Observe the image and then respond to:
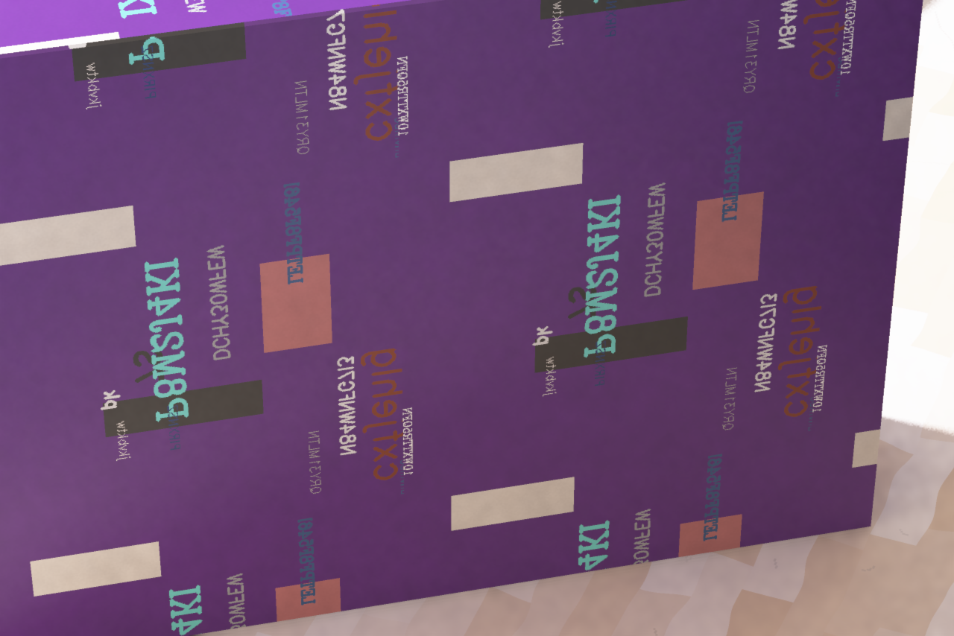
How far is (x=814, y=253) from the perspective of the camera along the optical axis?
100.7cm

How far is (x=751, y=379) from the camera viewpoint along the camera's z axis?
103.2 centimetres

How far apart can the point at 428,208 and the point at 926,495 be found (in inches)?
8.44

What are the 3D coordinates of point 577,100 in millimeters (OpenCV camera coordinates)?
(27, -58, 953)

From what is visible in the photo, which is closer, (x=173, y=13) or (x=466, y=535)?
(x=173, y=13)

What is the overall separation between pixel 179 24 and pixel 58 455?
143 millimetres

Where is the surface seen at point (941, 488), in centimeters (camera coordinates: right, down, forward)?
(14.2, 5.2, 109.7)

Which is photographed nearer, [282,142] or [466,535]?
[282,142]

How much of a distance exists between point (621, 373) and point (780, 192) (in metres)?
0.072

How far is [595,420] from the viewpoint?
3.375ft

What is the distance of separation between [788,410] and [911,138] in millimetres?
215

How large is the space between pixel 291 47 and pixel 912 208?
13.46 inches

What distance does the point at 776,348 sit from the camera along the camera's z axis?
1027 millimetres

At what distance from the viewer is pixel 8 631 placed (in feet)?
3.377

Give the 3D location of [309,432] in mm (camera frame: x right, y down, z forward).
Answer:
(-47, 32, 1007)

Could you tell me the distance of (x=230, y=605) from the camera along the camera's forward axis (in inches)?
41.04

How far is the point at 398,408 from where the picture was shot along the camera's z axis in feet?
3.309

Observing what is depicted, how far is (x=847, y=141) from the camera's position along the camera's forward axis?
984 mm

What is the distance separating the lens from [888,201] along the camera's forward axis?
39.40 inches

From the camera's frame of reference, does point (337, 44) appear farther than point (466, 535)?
No

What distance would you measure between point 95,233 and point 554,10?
134mm
